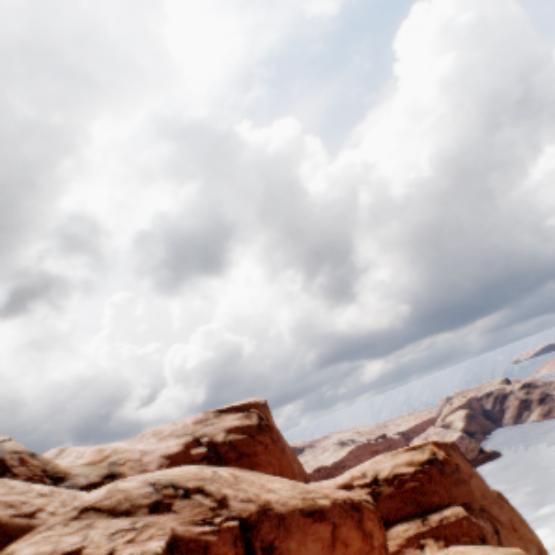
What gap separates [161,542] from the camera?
20.8 m

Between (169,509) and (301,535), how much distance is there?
591 cm

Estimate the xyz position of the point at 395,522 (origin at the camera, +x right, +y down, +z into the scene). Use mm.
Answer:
(8910, 18736, 42053)

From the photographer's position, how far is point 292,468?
35006 mm

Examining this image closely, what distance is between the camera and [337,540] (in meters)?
25.4

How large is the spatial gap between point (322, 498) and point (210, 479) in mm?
5407

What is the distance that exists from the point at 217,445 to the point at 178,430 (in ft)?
10.0

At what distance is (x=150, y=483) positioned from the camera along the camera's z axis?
25.2 metres

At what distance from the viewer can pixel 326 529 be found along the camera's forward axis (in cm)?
2539

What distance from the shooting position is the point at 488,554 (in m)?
29.0

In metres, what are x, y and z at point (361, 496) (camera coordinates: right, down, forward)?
(4.27, 11.28, 28.58)

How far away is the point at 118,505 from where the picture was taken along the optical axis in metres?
23.7

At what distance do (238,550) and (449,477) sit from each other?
2806 cm

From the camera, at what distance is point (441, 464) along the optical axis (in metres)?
46.0

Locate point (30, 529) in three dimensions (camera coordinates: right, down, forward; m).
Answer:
(-9.62, 9.98, 22.24)

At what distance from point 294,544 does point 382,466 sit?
971 inches

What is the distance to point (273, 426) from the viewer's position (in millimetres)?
36311
